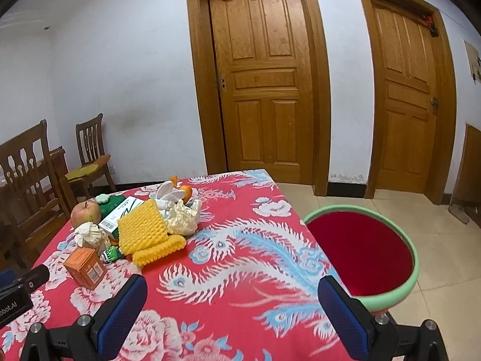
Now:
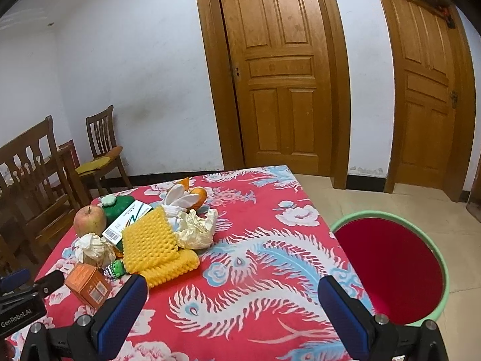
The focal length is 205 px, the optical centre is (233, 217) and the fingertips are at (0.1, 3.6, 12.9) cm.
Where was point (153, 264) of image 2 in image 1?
[146, 245]
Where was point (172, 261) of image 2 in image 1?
[162, 242]
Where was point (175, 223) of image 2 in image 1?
[165, 214]
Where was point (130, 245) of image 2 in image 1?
[126, 231]
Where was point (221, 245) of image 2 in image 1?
[205, 232]
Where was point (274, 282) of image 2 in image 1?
[250, 258]
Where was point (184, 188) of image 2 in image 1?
[172, 185]
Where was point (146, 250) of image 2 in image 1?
[140, 234]
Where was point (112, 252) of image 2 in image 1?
[108, 240]
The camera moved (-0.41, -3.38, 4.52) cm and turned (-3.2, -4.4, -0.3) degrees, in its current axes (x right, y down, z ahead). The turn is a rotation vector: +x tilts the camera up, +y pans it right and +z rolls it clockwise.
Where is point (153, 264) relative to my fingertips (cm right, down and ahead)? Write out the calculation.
In image 1: (146, 245)
Lens distortion: small
Corrected for the turn = (146, 245) rotated by (3.2, 4.4, 0.3) degrees = (164, 232)
Shift in y = 232 - 264 = -32 px
Pixels from centre = 232 - 217 = 15 px
Depth = (focal length · move down - pixels from centre · move ahead) / shift = (205 · (-3.38) - 15 · 4.52) / (-32) = (-692.9 - 67.8) / (-32) = -760.7 / (-32) = 23.8 cm
Right of the camera ≈ -10.0 cm
Down from the camera ≈ 5.9 cm
From the fingertips = (right, down, depth) - fingertips = (-10.0, 5.9, 23.8) - (0.1, 3.6, 12.9) = (-10.1, 2.3, 10.9) cm
Would closing now pinch that exact spot? no
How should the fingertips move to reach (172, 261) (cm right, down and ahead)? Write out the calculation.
In image 1: (162, 242)
Lens distortion: small
Corrected for the turn = (162, 242) rotated by (3.2, 4.4, 0.3) degrees = (179, 230)
Shift in y = 230 - 261 = -31 px
Pixels from centre = 230 - 217 = 13 px
Depth = (focal length · move down - pixels from centre · move ahead) / shift = (205 · (-3.38) - 13 · 4.52) / (-31) = (-692.9 - 58.76) / (-31) = -751.66 / (-31) = 24.2 cm
Right of the camera ≈ -7.6 cm
Down from the camera ≈ 5.5 cm
From the fingertips = (right, down, depth) - fingertips = (-7.6, 5.5, 24.2) - (0.1, 3.6, 12.9) = (-7.7, 1.9, 11.3) cm
Would closing now pinch that exact spot? no
